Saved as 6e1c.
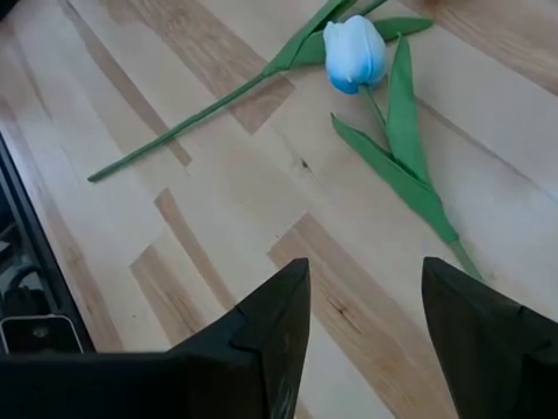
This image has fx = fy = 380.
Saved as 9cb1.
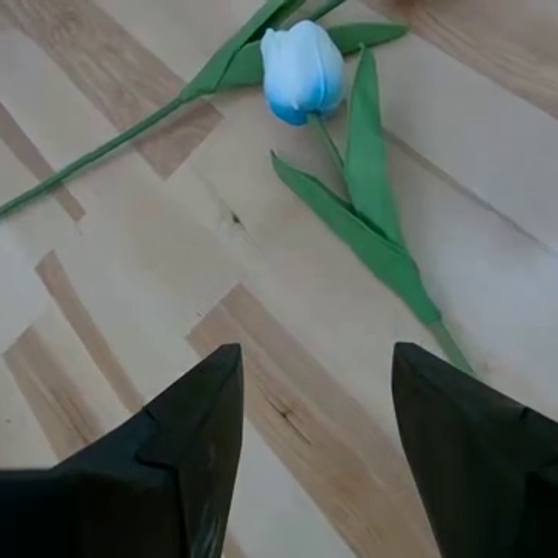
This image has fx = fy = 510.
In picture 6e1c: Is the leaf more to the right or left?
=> Right.
